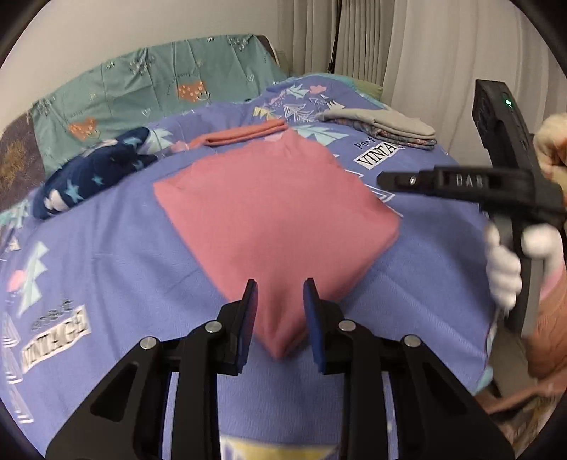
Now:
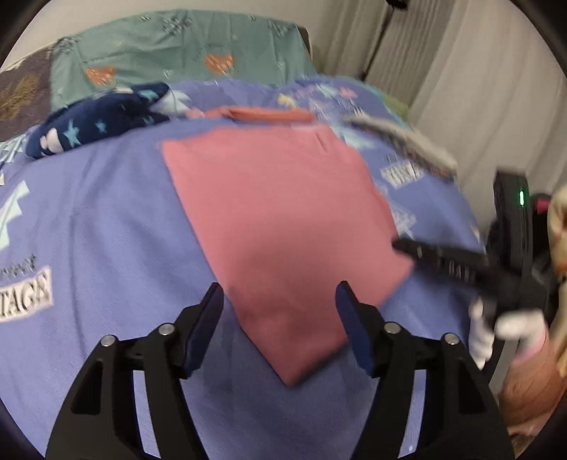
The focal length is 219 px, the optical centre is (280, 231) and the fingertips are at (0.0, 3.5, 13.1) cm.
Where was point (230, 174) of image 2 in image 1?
[214, 198]
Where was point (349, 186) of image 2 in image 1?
[323, 182]
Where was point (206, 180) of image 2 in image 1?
[195, 208]
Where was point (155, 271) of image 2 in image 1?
[169, 290]
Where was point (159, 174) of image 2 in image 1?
[156, 210]
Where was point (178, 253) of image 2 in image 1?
[183, 273]
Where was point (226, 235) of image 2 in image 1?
[217, 250]
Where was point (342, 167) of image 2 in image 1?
[314, 166]
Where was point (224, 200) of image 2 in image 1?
[211, 222]
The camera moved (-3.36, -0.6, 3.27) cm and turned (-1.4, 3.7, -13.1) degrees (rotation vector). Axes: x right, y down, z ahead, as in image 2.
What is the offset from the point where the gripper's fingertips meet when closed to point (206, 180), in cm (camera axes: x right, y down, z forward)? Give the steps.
Same point in image 1: (195, 208)
Lens distortion: small
Corrected for the turn = (195, 208) rotated by (1.4, -3.7, 13.1) degrees = (186, 181)
Disparity in x = 186 - 206 = -20 px
Pixels from centre = 186 - 280 = -94 px
Depth = (focal length * move right - pixels from centre * move ahead) / disparity = (219 * (-3.36) - (-94) * 3.27) / (-20) = (-735.84 - (-307.38)) / (-20) = -428.46 / (-20) = 21.4 cm
Right of the camera ~ -7.7 cm
Down from the camera ~ -5.2 cm
From the fingertips = (right, down, depth) - fingertips = (-7.7, -5.2, 21.4) - (0.0, 3.5, 13.1) = (-7.7, -8.7, 8.3) cm
Between the fingers? no
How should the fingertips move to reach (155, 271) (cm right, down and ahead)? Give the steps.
Same point in image 1: (169, 290)
Lens distortion: too large to triangulate
Depth by eye ~ 13.6 cm
Right of the camera ~ -8.9 cm
Down from the camera ~ 2.9 cm
From the fingertips = (right, down, depth) - fingertips = (-8.9, 2.9, 13.6) - (0.0, 3.5, 13.1) = (-8.9, -0.6, 0.5) cm
Between the fingers? no
